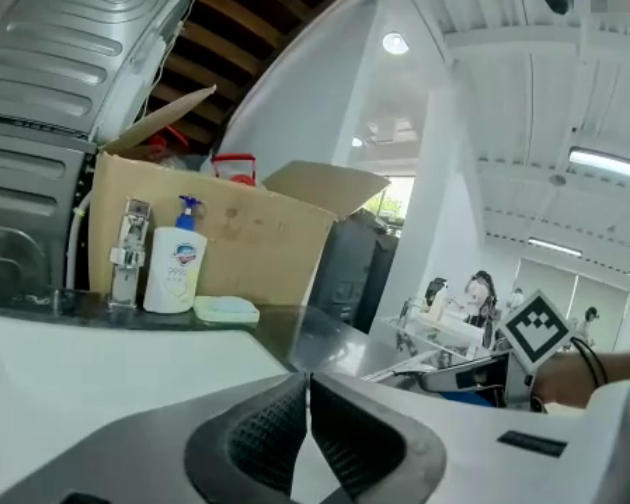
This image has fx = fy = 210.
Q1. please estimate depth for the surface at column 236, row 381
A. 0.40 m
B. 0.24 m
A1. B.

Q2. So how far away from us is the surface at column 362, row 171 in this picture?
A. 0.82 m
B. 1.59 m
C. 3.09 m
D. 0.42 m
A2. A.

Q3. Is the surface at column 399, row 296 in excess of 2 m from the lens?
A. No
B. Yes
A3. A.

Q4. Along the viewing direction, how far away is the surface at column 486, row 180?
A. 3.10 m
B. 6.06 m
C. 0.81 m
D. 1.59 m
A4. A.

Q5. Is the surface at column 480, row 173 less than 6 m out from the lens?
A. Yes
B. No
A5. A.

Q6. How far off is the surface at column 469, row 143 from whoever took this picture?
A. 1.07 m
B. 2.41 m
C. 0.71 m
D. 1.61 m
A6. B.

Q7. Camera distance of the surface at column 178, row 310?
A. 0.69 m
B. 0.34 m
A7. B.

